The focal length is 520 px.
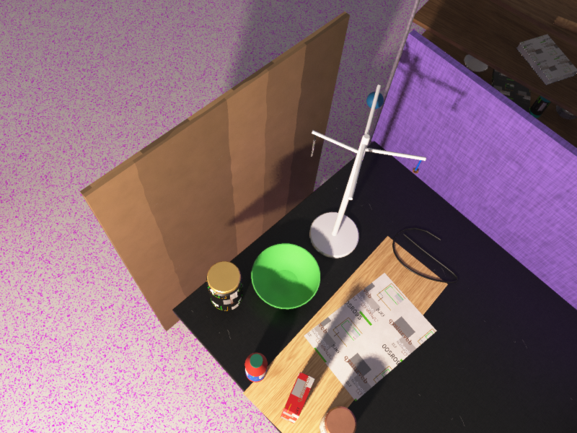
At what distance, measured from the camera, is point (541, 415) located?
1.320 meters

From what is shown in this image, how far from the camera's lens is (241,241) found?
6.804ft

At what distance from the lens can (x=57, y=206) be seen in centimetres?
239.7

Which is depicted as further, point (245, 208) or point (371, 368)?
point (245, 208)

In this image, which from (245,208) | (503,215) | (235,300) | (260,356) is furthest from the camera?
(245,208)

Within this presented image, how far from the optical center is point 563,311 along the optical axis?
1451 mm

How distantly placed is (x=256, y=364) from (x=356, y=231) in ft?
1.681

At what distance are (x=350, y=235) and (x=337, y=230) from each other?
0.059 meters

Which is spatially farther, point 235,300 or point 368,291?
point 368,291

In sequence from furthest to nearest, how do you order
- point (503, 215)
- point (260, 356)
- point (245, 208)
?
point (245, 208) > point (503, 215) > point (260, 356)

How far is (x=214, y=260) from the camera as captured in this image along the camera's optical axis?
6.557 ft

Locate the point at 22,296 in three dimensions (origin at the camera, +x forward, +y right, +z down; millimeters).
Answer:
(2199, -1134, 340)

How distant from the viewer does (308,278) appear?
1.430 m

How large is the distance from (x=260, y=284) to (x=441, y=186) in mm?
629

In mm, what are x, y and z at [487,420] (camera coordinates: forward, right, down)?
(1307, 504, 517)

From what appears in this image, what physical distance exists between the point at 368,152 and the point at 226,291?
686 millimetres

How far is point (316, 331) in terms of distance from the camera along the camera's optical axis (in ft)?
4.536

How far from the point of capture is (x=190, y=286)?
200.6 cm

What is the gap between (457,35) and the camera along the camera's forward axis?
1812mm

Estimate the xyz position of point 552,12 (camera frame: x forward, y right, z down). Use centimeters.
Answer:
(157.3, 80.7, -62.2)

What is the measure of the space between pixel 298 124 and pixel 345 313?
64.0 cm

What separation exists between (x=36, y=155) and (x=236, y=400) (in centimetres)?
152.2
